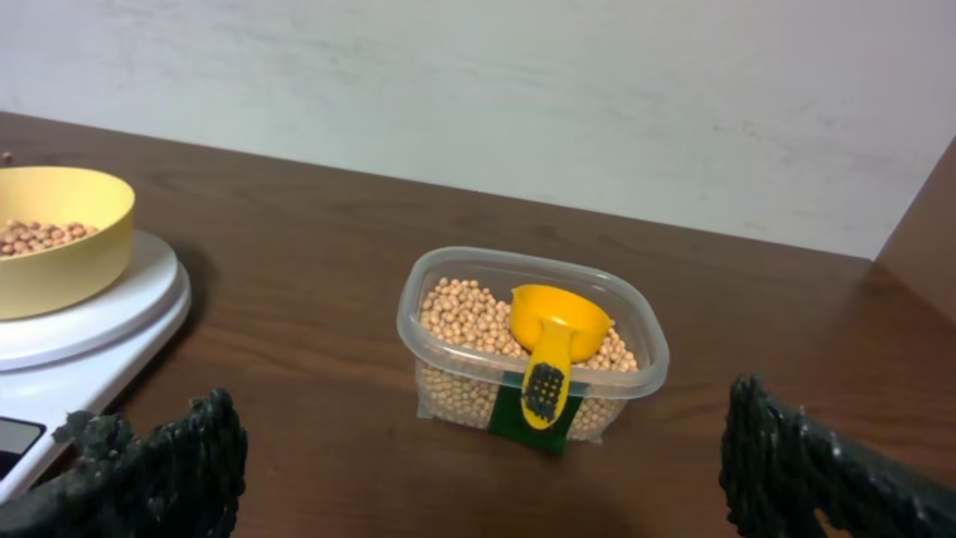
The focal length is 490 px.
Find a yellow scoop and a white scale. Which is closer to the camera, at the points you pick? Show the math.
Yellow scoop: pixel (559, 322), depth ≈ 32.1 cm
White scale: pixel (78, 350), depth ≈ 26.1 cm
Comparison: 26.1 < 32.1
Closer: white scale
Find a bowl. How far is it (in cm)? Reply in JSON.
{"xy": [51, 195], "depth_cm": 31.6}
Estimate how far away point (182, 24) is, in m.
0.517
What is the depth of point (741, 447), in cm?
8.5
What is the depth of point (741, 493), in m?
0.084
